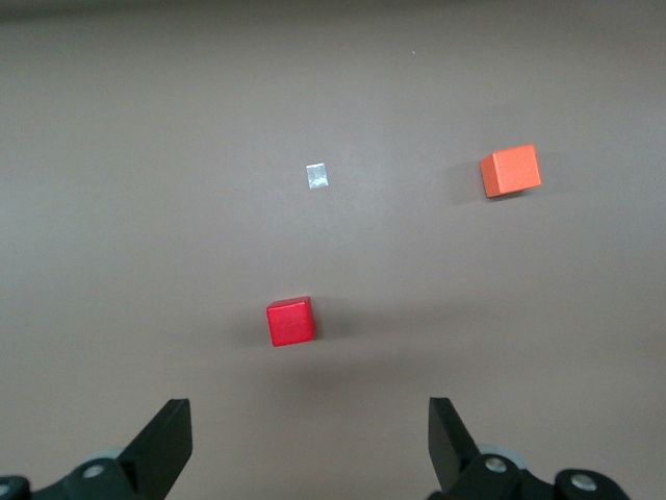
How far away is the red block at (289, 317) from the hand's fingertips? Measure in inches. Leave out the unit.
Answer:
12.5
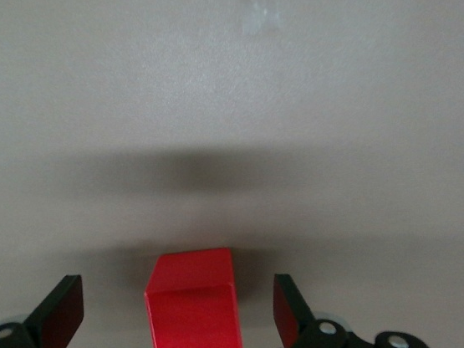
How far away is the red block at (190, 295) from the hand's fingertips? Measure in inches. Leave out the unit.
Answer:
0.7
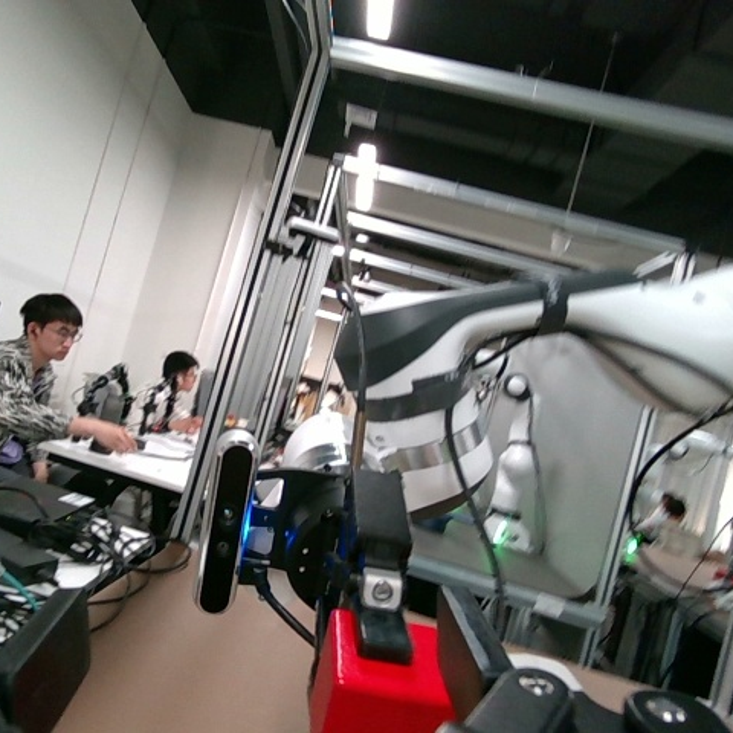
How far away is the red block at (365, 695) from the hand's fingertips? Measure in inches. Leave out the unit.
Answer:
3.3
